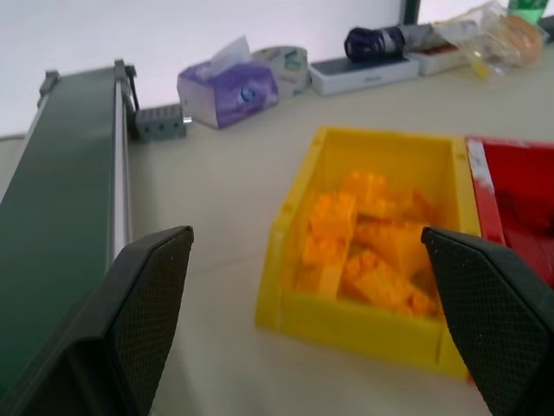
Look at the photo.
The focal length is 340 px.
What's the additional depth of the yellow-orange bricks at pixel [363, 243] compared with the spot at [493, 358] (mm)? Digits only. 189
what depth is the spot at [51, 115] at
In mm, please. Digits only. 399
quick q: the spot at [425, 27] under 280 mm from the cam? no
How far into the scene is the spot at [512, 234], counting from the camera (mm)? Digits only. 250
